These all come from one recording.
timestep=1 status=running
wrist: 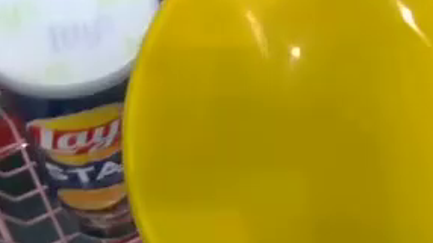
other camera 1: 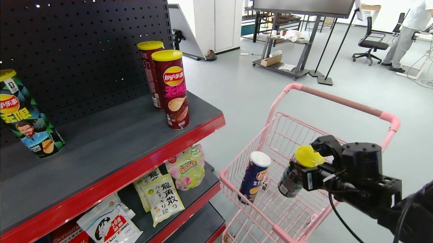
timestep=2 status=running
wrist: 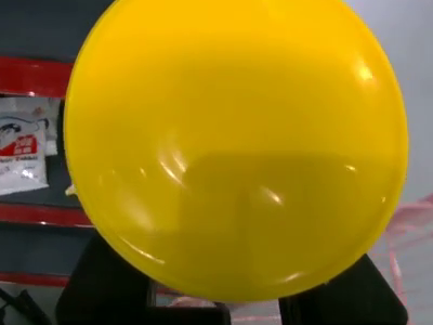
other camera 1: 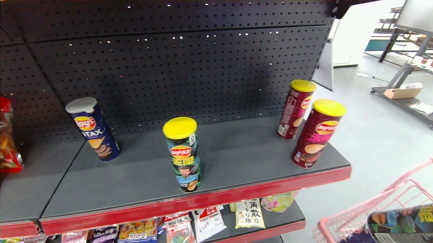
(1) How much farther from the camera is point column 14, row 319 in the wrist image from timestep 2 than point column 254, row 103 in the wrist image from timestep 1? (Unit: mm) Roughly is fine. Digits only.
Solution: 929
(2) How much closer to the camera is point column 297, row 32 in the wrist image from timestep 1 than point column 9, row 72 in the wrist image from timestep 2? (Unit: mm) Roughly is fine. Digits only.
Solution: 285
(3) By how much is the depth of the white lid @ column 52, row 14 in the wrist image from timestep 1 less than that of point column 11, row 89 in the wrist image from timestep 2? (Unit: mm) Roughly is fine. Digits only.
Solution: 175
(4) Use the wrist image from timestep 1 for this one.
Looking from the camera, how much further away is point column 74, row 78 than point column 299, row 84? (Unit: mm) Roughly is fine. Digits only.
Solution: 113
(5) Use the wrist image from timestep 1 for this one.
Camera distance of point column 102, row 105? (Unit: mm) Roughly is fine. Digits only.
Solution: 212
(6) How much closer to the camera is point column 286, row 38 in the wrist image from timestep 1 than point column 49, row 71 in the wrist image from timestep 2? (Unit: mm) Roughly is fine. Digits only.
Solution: 287
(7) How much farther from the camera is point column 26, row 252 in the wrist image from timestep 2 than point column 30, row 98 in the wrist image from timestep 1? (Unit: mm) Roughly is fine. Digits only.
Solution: 811
